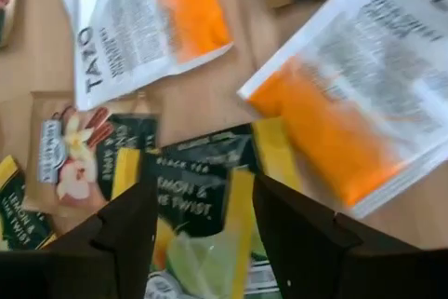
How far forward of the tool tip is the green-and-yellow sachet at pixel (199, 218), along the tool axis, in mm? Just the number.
10

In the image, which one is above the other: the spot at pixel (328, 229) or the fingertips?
the fingertips

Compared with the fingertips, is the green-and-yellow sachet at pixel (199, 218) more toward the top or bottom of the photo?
bottom

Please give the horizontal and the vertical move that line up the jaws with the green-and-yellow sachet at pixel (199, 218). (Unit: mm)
left by 3, down by 21

